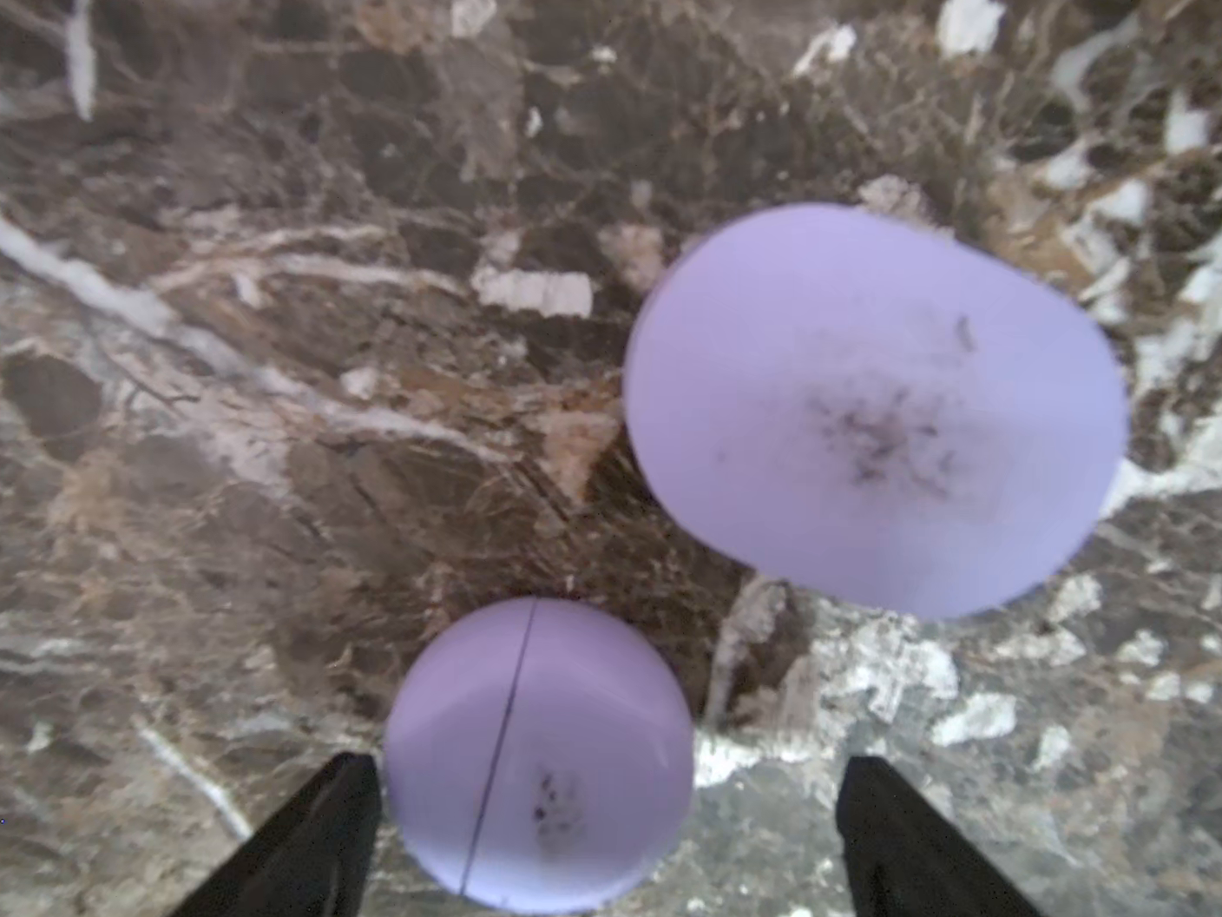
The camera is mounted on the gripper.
Operator: Would you mind estimating how wide the purple earphone case at pixel x=541, y=758 is (m)? Answer in JSON.
Robot: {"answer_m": 0.048}
Operator: what depth is the purple earphone case at pixel x=541, y=758 at
Answer in m. Answer in JSON.
Robot: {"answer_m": 0.085}
Operator: Depth reading at the counter at pixel x=154, y=389 (m)? Answer in JSON.
Robot: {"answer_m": 0.093}
